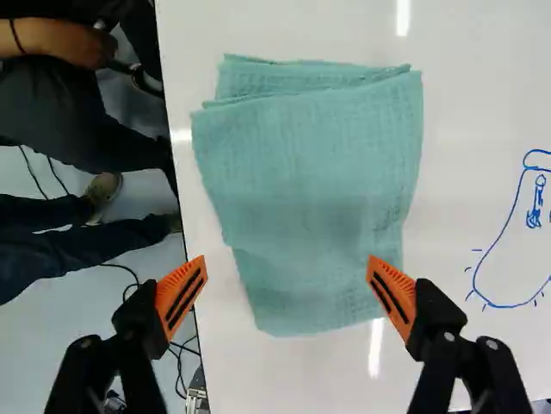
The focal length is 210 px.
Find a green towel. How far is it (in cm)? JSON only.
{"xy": [306, 146], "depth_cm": 17.1}
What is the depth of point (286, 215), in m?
0.182
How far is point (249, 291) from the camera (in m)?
0.205
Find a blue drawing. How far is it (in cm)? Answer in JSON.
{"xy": [511, 272], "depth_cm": 21.0}
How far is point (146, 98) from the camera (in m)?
0.875
